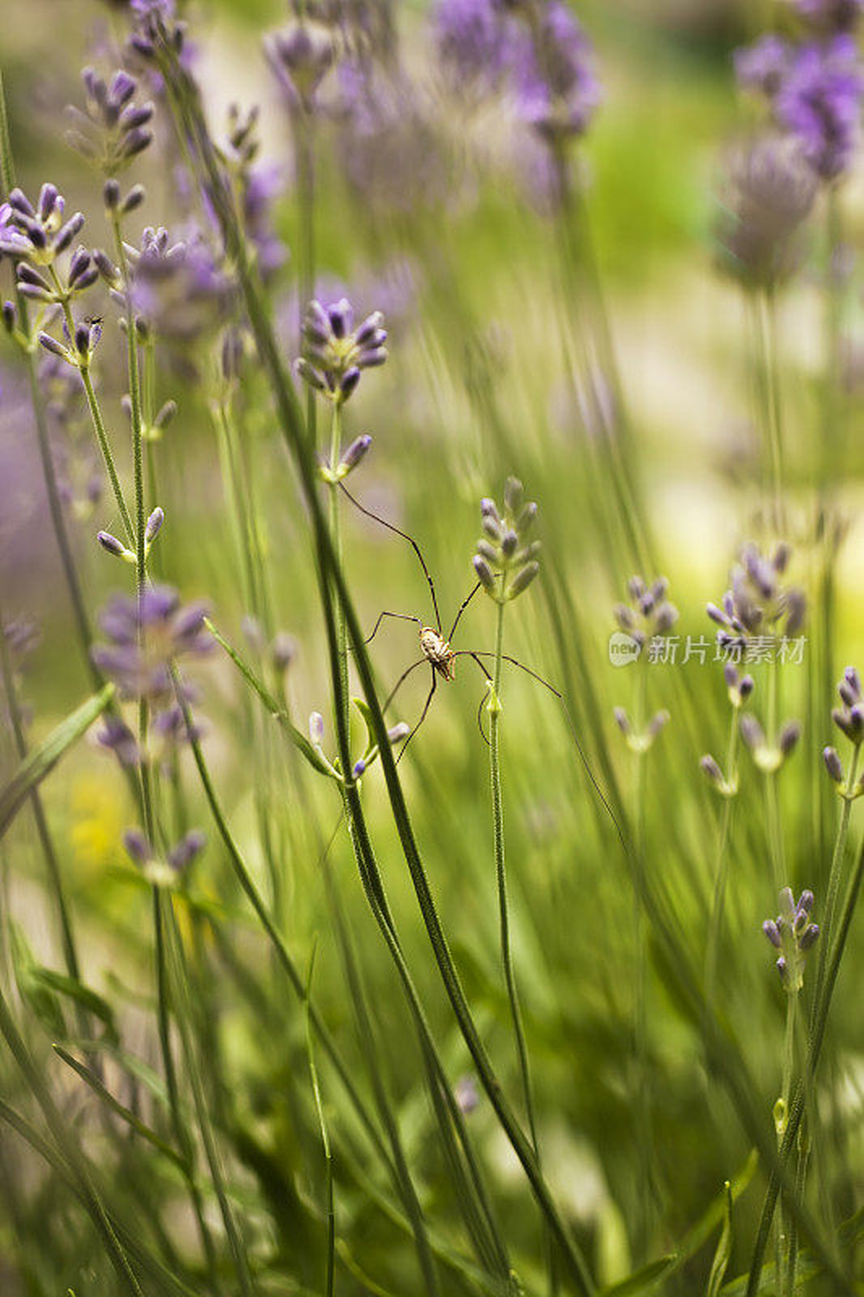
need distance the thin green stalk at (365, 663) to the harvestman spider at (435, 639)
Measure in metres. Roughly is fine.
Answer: 0.06 m
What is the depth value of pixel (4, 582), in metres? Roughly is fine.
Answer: 0.27 m
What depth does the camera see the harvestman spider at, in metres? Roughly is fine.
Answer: 0.28 m
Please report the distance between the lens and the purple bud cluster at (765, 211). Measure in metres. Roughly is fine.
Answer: 0.37 m
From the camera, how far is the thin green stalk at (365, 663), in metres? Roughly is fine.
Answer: 0.23 m
